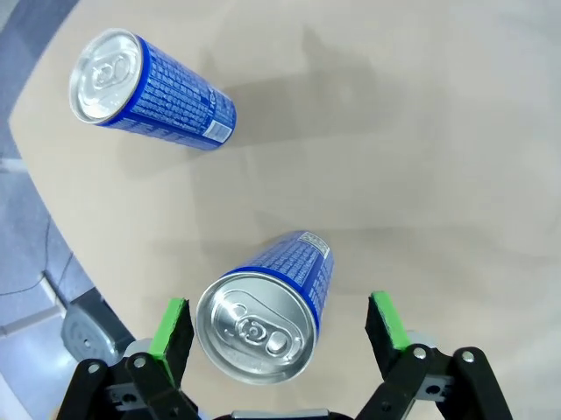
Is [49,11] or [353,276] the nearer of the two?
[353,276]

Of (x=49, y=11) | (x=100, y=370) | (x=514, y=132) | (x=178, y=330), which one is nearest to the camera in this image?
(x=100, y=370)

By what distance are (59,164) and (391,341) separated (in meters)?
0.374

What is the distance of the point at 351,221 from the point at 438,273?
8.2cm

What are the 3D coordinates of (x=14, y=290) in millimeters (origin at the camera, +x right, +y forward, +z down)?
(-1778, 1562, 497)

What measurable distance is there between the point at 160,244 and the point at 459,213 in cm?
25.8

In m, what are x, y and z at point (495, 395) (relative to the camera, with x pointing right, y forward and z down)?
(0.063, 0.066, 0.052)

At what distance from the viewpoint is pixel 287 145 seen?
247 millimetres

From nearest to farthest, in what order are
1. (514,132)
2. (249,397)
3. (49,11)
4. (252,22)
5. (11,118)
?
1. (514,132)
2. (252,22)
3. (249,397)
4. (11,118)
5. (49,11)

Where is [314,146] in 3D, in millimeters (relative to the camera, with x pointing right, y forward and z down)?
(27, 242, -54)

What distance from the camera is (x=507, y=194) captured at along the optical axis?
0.210 m

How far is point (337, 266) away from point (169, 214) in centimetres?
15.2

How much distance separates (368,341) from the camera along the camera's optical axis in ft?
0.801

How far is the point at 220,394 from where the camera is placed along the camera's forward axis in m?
0.279

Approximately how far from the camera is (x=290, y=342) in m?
0.123

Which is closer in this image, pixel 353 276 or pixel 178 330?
pixel 178 330

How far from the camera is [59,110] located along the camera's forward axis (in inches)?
11.91

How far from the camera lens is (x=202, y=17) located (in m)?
0.254

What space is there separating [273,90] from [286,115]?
2.4 cm

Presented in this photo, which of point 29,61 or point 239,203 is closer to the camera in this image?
point 239,203

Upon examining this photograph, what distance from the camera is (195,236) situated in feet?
0.887

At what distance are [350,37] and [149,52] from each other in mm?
167

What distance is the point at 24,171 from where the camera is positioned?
652 millimetres
